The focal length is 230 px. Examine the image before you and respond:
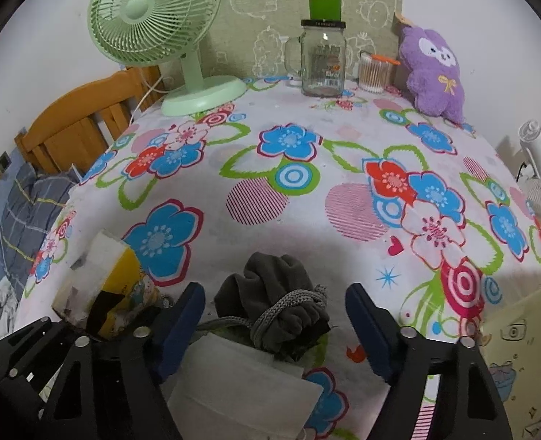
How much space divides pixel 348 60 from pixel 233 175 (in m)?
0.392

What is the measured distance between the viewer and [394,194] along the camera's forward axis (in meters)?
0.184

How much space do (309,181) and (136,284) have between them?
16.2cm

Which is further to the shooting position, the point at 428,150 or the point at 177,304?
the point at 428,150

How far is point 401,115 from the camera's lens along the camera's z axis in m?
0.290

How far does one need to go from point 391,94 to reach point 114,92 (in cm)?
66.1

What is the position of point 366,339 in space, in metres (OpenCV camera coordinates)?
(0.040, 0.050, 0.079)

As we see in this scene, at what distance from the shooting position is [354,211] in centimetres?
17.6

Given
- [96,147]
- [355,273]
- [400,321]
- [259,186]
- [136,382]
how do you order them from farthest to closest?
[96,147] → [259,186] → [355,273] → [400,321] → [136,382]

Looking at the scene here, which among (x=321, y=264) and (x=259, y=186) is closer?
(x=321, y=264)

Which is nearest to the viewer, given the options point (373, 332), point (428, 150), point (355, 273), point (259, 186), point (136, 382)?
point (136, 382)

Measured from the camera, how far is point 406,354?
5.5cm

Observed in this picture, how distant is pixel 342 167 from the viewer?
0.694ft

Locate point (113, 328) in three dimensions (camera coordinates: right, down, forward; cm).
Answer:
(-7.3, 4.9, 7.6)

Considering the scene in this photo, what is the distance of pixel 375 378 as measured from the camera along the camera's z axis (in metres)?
0.098

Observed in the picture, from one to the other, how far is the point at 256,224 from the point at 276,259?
2.11 inches

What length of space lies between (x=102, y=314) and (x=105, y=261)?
0.077 feet

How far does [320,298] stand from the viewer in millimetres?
109

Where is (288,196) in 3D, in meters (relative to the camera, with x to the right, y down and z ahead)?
(0.016, -0.020, 0.192)

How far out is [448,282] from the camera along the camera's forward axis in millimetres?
126

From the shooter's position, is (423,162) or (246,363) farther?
(423,162)

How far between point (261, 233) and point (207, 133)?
0.604ft

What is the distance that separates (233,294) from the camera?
0.375 ft
